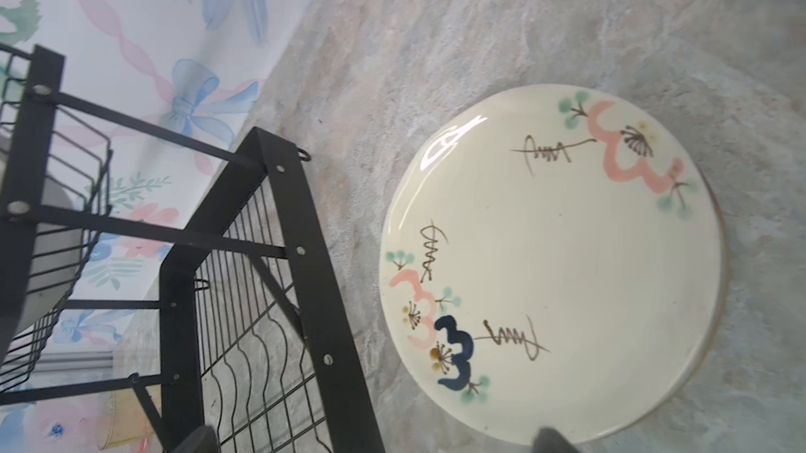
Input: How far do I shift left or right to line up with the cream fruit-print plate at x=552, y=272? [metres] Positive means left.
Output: -0.107
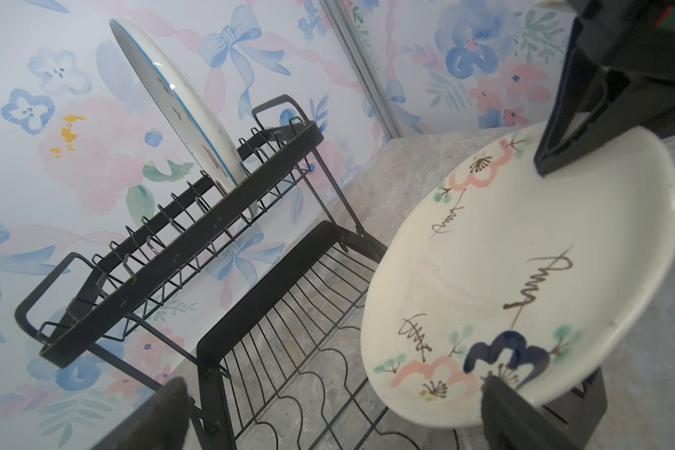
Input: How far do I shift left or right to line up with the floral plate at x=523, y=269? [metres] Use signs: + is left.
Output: -0.107
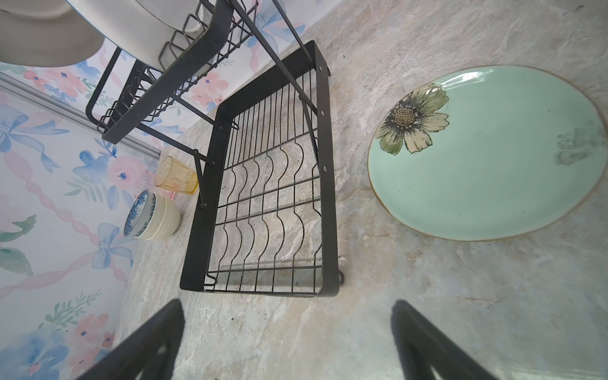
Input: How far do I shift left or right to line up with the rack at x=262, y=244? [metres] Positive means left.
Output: +0.042
